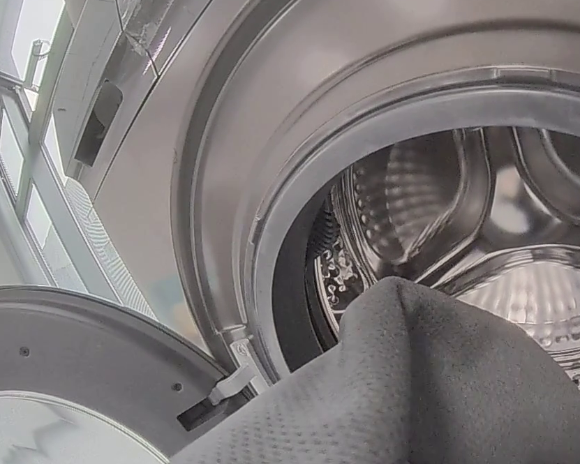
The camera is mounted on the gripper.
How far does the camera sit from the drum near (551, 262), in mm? It's 383 mm away.
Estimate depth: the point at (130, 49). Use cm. I'd estimate 22.0 cm.
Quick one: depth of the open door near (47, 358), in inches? 10.3 in, roughly.
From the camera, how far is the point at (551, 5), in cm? Estimated at 9.6 cm.
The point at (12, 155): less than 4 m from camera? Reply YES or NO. YES
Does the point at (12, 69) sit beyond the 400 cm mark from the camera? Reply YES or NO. NO
